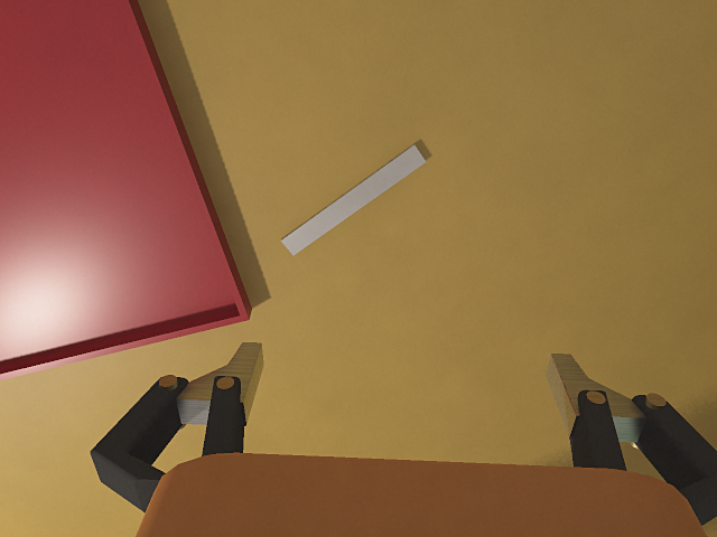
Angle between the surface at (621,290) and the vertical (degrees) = 90
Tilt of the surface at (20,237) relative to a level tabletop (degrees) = 0
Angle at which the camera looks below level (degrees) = 66
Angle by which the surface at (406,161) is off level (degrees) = 1
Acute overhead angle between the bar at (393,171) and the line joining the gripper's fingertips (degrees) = 37
